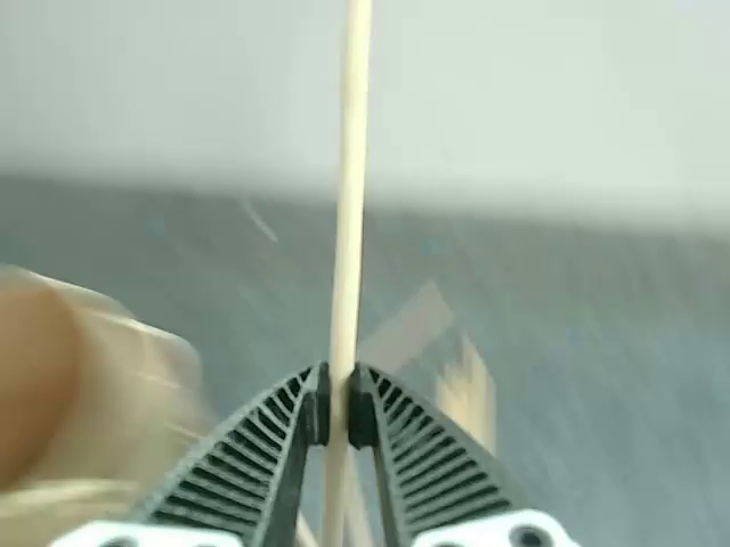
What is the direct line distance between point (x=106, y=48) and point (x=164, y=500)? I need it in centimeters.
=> The straight-line distance between point (x=106, y=48) and point (x=164, y=500) is 40.9 centimetres.
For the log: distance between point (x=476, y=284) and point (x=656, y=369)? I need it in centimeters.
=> The Euclidean distance from point (x=476, y=284) to point (x=656, y=369) measures 14.2 centimetres.
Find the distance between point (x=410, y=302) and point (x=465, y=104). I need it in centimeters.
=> The distance separating point (x=410, y=302) and point (x=465, y=104) is roughly 15.9 centimetres.
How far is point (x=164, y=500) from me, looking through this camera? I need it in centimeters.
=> The distance from the camera to point (x=164, y=500) is 8.0 centimetres.
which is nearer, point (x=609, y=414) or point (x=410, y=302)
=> In the depth comparison of point (x=609, y=414) and point (x=410, y=302), the closer one is point (x=609, y=414).
